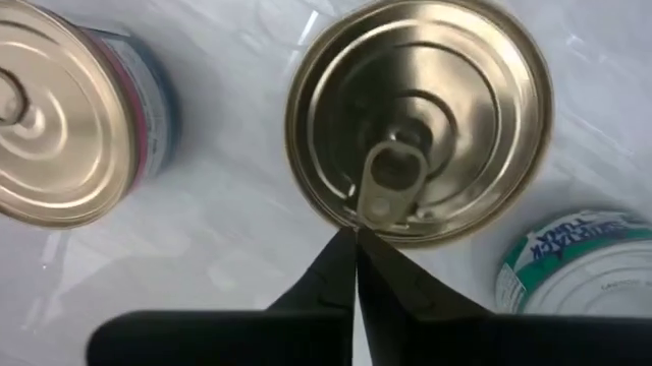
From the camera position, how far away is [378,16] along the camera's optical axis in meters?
0.128

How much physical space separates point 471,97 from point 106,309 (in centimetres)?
24.4

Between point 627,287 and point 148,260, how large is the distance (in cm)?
23.7

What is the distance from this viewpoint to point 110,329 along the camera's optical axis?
3.5 centimetres

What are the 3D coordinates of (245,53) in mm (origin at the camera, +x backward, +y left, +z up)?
(-148, 37, 59)

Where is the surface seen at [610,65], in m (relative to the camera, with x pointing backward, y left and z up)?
(-0.134, -0.116, 0.049)

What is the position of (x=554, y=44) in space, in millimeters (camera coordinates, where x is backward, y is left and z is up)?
(-133, -93, 58)

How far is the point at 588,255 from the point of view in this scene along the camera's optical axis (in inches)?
5.30

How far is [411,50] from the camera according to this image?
13.4 centimetres

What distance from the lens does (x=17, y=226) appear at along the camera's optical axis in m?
0.194

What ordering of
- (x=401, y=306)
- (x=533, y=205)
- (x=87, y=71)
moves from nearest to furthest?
1. (x=401, y=306)
2. (x=87, y=71)
3. (x=533, y=205)

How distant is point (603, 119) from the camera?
0.464 feet

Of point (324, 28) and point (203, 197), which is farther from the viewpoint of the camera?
point (203, 197)

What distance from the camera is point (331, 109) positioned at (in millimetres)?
143

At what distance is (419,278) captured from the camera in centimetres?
7.1

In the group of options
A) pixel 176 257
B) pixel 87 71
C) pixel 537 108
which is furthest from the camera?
pixel 176 257

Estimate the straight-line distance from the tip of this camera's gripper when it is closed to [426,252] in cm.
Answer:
7.8

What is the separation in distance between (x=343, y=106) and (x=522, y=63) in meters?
0.073

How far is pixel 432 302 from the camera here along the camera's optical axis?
61 millimetres

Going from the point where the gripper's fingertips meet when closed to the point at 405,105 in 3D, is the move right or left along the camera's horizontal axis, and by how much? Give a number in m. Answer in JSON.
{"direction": "right", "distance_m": 0.023}

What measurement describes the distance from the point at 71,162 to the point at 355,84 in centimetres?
11.7

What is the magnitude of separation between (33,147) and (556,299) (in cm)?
22.4

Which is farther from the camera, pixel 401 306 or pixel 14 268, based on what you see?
pixel 14 268

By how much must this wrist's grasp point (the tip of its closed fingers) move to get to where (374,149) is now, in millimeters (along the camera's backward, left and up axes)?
(-34, -10, 34)

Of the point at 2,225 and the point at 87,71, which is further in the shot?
the point at 2,225

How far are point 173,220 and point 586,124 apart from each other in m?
0.207

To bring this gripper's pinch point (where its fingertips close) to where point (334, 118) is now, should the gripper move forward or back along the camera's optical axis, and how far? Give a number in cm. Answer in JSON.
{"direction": "forward", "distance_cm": 3.5}
